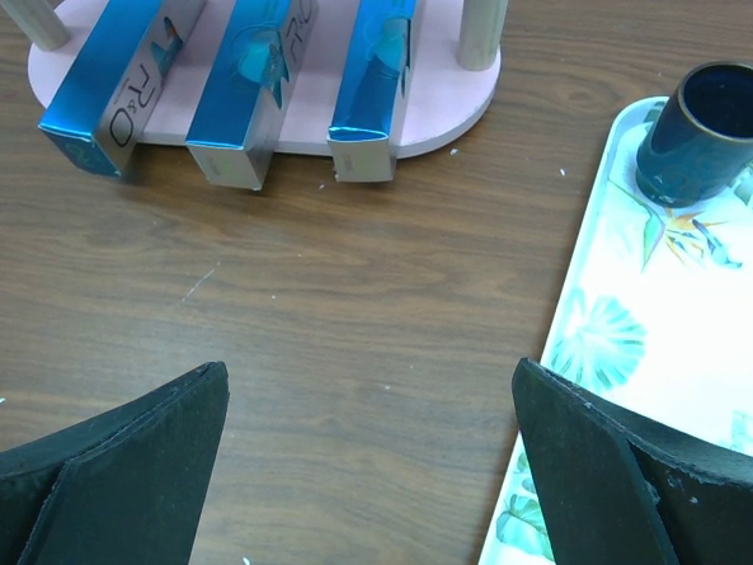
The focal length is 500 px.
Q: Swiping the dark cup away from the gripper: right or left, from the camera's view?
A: Right
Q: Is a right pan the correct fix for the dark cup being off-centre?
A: Yes
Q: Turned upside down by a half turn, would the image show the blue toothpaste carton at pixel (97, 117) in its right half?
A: Yes
